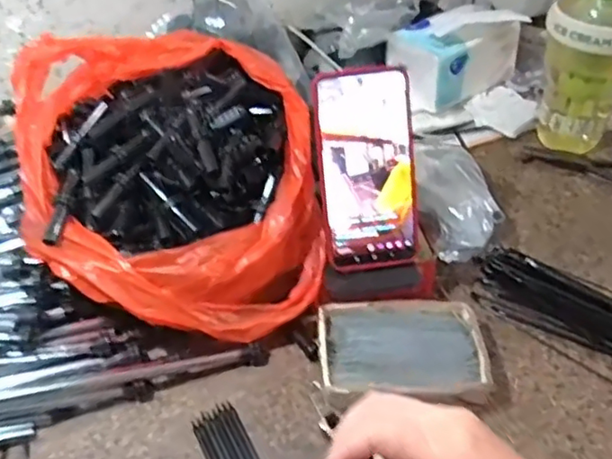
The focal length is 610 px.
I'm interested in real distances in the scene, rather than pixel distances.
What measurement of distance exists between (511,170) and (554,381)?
11.36 inches

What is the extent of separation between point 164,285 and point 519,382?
304 mm

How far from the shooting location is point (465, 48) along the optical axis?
728mm

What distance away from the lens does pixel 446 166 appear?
1.951 ft

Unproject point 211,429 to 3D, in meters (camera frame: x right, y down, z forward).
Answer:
(-0.076, 0.160, 0.482)

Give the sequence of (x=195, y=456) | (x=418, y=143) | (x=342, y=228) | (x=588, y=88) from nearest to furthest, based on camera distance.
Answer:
1. (x=195, y=456)
2. (x=342, y=228)
3. (x=588, y=88)
4. (x=418, y=143)

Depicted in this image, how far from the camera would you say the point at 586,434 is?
477mm

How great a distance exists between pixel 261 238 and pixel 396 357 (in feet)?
0.49

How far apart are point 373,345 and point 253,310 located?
105 mm

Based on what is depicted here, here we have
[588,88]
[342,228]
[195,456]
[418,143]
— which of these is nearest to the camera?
[195,456]

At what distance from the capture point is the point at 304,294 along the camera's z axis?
51.9 cm

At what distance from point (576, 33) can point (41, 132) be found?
0.53m

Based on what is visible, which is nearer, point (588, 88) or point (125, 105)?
point (125, 105)

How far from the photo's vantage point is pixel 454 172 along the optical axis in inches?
23.30

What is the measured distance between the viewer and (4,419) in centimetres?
47.8

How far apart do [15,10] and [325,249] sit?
45.4cm

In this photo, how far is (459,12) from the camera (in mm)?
806

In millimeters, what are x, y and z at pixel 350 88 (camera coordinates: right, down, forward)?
(36, -114, 490)

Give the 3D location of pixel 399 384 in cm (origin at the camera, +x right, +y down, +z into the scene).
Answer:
(7.3, 12.2, 48.3)

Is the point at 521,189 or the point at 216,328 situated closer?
the point at 216,328

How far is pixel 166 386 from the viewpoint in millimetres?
511

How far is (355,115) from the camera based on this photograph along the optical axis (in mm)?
496

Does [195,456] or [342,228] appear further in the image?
[342,228]
